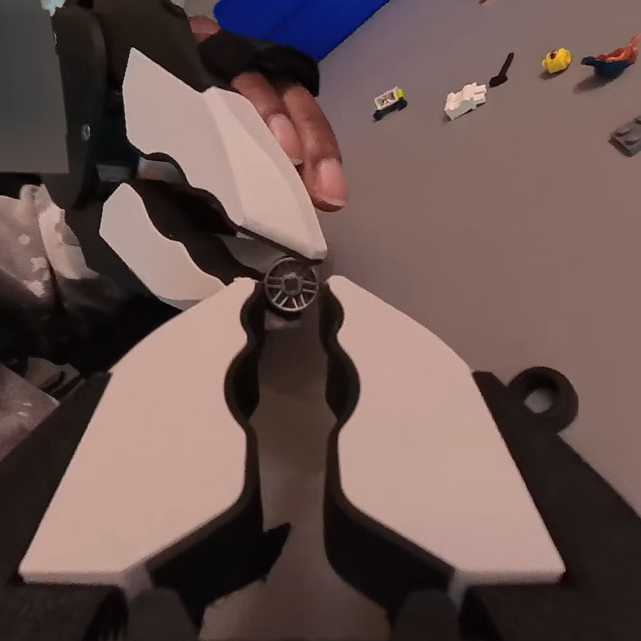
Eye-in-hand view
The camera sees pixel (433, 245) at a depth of 259 mm.
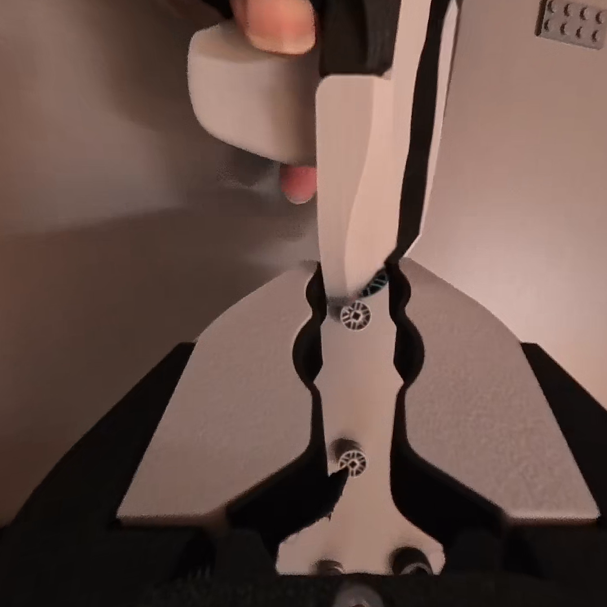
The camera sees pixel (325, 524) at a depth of 238 mm.
